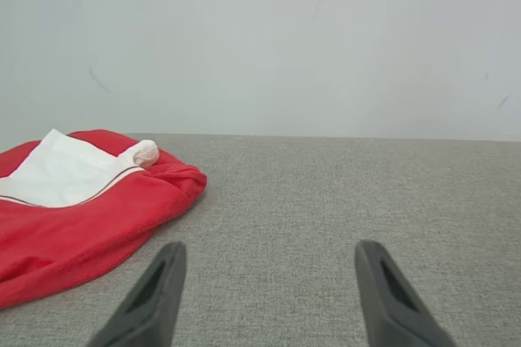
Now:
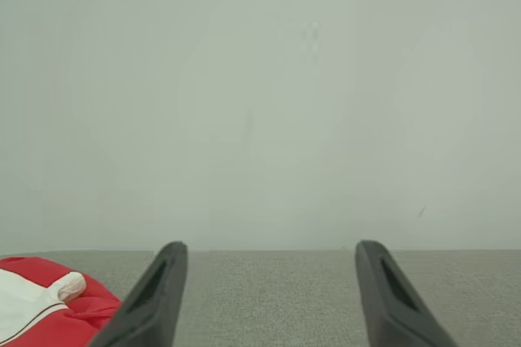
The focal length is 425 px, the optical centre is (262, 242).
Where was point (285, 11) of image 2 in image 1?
out of view
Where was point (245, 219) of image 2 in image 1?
[310, 106]
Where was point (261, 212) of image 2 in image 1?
[328, 98]
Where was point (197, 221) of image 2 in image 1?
[259, 100]
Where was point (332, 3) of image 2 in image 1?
out of view
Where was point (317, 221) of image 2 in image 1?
[388, 110]
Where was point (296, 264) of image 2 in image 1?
[373, 143]
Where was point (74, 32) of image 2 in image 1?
out of view
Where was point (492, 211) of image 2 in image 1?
out of view
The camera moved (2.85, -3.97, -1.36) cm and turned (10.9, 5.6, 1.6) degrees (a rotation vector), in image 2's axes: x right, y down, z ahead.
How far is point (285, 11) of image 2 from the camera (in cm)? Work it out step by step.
In image 1: out of view, so can't triangulate
Depth: about 52.3 cm
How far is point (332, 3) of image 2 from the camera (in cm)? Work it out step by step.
In image 1: out of view, so can't triangulate
Depth: about 52.3 cm
